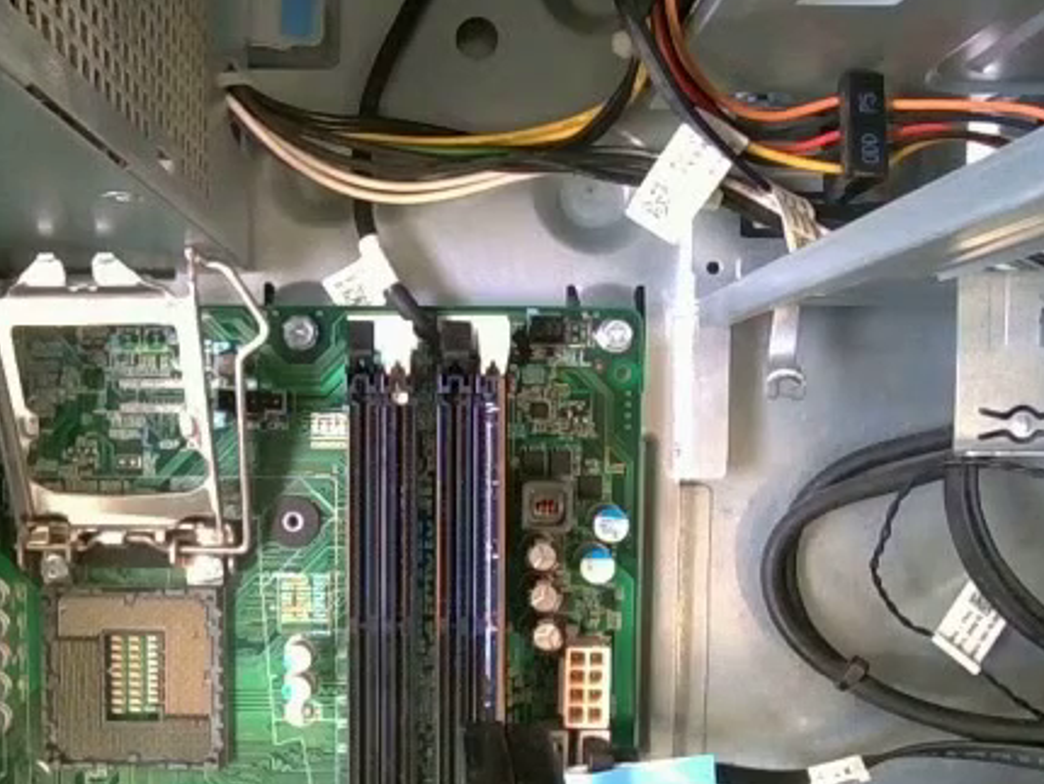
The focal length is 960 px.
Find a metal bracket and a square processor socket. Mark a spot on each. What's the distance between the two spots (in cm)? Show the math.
Metal bracket: at (57, 523), depth ≈ 21.8 cm
Square processor socket: at (132, 656), depth ≈ 22.4 cm
Gap in the image plane ≈ 3.5 cm
Depth gap = 22.4 - 21.8 = 0.6 cm
Total distance = √(gap in the image plane² + depth gap²) = √(3.5² + 0.6²) = 3.6 cm
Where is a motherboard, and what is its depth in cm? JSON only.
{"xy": [52, 603], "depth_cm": 22.2}
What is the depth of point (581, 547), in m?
0.219
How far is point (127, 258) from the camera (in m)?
0.195
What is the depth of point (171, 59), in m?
0.161
